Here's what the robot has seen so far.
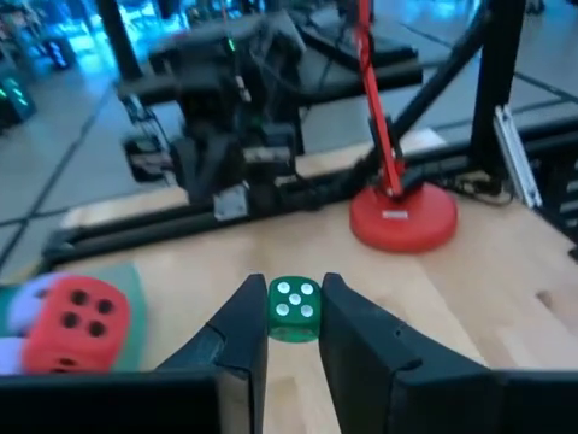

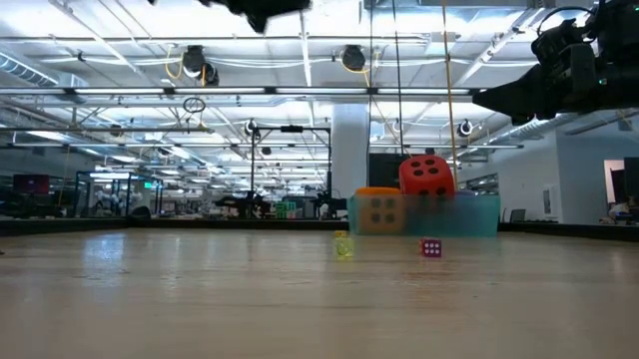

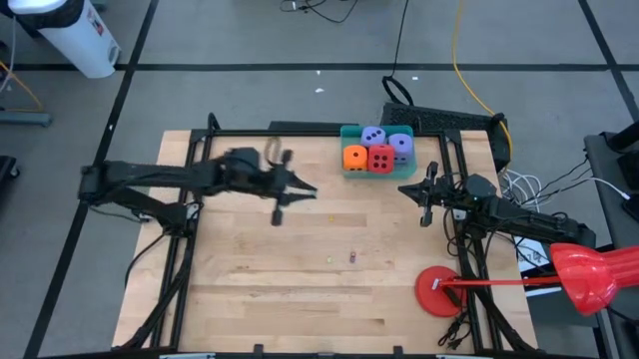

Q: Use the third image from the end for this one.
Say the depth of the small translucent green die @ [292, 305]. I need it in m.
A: 0.097 metres
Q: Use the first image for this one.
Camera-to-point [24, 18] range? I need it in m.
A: 4.317 metres
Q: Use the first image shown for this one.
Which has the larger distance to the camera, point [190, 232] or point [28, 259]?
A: Point [28, 259]
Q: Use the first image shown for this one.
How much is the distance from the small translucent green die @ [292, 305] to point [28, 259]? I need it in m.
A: 2.320 metres
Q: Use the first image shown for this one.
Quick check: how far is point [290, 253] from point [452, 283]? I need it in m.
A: 0.206 metres
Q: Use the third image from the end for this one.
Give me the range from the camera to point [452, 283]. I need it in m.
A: 0.474 metres
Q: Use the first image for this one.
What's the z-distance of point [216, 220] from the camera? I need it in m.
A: 0.616 metres
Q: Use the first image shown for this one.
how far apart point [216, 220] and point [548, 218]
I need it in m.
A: 0.464 metres
